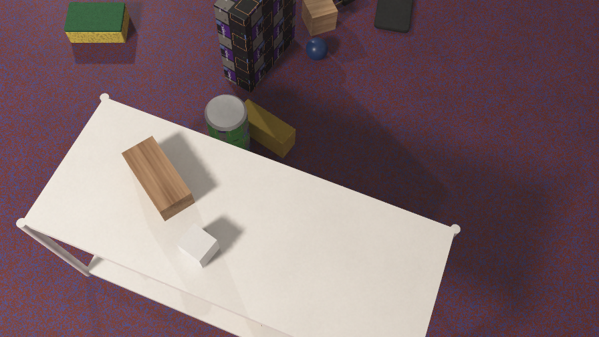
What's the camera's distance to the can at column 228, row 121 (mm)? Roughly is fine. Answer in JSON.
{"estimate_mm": 811}
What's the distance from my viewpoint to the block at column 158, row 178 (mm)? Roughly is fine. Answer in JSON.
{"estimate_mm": 608}
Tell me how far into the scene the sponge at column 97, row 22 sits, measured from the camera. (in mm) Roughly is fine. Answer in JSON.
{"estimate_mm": 986}
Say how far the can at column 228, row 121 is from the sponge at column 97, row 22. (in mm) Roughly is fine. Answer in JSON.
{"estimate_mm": 379}
